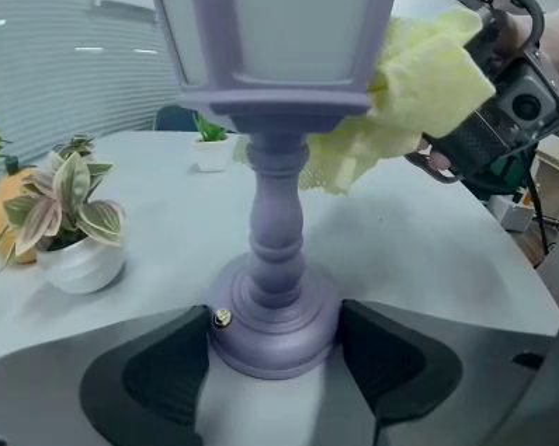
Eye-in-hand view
- Tell me how far into the scene the spot at pixel (274,363) sits, measured from the camera. A rough figure will do.
- 8 cm
- Tell me how far into the scene the spot at pixel (96,306) sits, measured from the camera. A rough figure will do.
- 11 cm
- does the spot at pixel (131,211) sit further than 30 cm away from the lens
(yes/no)
- No
- Please estimate how far the spot at pixel (117,143) lies from the spot at pixel (96,306). A rough figure will do.
- 56 cm
- Need to know the nearer one: the spot at pixel (235,278) or the spot at pixel (117,143).
- The spot at pixel (235,278)
- From the camera, how far is the spot at pixel (135,241)? A rough figure will do.
- 16 cm
- The spot at pixel (146,302) — depth? A rough figure will do.
- 12 cm
